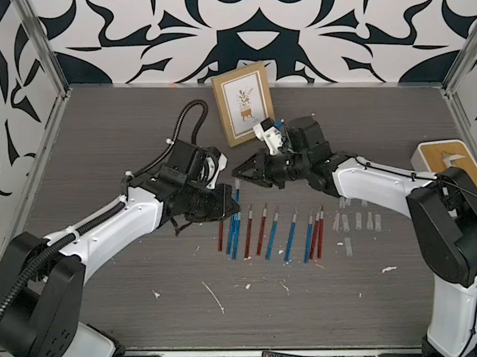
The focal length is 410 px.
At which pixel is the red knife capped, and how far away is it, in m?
(259, 244), 0.922 m
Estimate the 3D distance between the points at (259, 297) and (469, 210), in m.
0.475
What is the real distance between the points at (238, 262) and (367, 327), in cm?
29.0
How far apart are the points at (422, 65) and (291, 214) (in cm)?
62.9
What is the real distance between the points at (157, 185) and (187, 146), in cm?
8.9
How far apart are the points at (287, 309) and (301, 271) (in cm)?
8.4
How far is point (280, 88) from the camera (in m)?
1.263
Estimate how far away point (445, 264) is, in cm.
52.6
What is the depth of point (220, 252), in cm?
91.3
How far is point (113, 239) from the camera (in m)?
0.523
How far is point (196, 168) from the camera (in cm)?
72.2
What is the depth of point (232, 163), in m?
0.899
